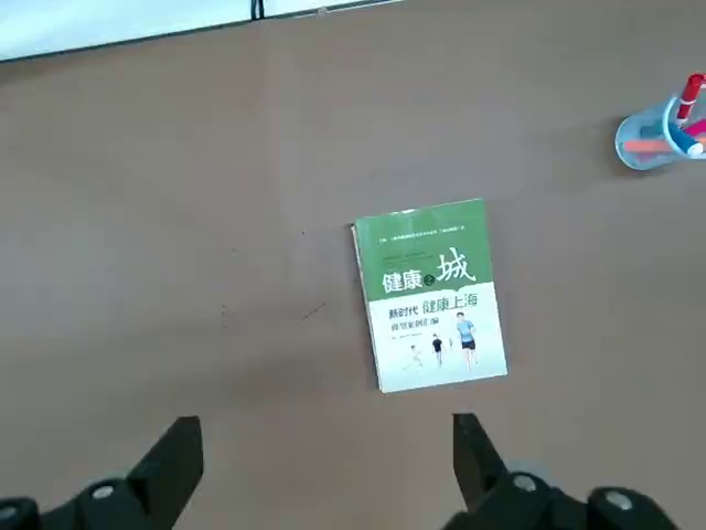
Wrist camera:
- Who's farther from the camera here, the spot at (149, 502) or the spot at (570, 200)?
= spot at (570, 200)
- Depth reading at the spot at (111, 314), in centimetres? No need to be exact. Digits only.
= 61
- For this image, determine the depth of the spot at (18, 183). Report lengths in centimetres. No need to be exact. Digits only.
= 60
- Measure the straight-line distance from the spot at (107, 131) to the spot at (570, 200). Report lengths in centimetres. No need to be exact. Digits only.
= 67
- Now find how far the spot at (111, 314) is from the spot at (7, 385). Report lengths in centimetres. No need to be exact. Digits only.
= 18
